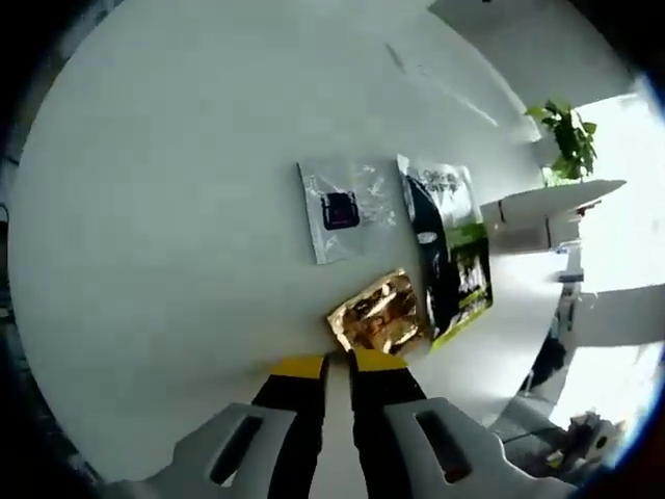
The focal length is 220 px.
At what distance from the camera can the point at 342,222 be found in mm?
129

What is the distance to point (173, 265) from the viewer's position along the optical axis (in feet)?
0.289

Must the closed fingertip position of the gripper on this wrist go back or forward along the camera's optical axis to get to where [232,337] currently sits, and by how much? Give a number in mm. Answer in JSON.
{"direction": "back", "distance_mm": 26}

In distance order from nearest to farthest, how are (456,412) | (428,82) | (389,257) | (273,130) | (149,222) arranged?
(456,412), (149,222), (273,130), (389,257), (428,82)

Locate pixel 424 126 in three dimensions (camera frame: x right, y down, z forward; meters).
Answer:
(0.085, -0.119, 0.178)

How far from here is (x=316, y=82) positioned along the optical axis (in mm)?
132

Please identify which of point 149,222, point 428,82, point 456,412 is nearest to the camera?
point 456,412

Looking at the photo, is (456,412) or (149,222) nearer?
(456,412)

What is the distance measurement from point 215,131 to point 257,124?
2.6 cm

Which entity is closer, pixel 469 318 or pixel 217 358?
pixel 217 358

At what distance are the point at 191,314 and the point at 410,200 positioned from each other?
15.6 centimetres

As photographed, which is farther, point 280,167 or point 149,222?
point 280,167

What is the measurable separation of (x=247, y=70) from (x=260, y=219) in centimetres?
11.5

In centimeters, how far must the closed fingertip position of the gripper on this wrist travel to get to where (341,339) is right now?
0.8

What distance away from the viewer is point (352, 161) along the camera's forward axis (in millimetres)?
137

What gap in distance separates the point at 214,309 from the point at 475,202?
24.3 centimetres

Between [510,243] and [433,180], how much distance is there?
101mm

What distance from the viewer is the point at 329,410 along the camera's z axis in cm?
11.5

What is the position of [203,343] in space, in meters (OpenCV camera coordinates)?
(-0.069, 0.048, 0.091)

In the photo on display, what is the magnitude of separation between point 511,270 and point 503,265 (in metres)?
0.037

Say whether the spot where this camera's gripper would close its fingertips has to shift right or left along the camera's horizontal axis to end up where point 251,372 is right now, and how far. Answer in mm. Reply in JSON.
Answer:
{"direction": "left", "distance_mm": 43}

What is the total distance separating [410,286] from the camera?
5.64 inches

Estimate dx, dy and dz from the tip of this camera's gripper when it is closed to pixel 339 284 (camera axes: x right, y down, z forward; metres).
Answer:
(0.004, -0.030, 0.001)

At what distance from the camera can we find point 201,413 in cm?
8.2

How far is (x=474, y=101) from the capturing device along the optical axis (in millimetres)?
270

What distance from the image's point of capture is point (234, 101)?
0.346 ft

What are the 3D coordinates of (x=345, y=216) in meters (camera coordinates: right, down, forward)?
(0.005, -0.019, 0.130)
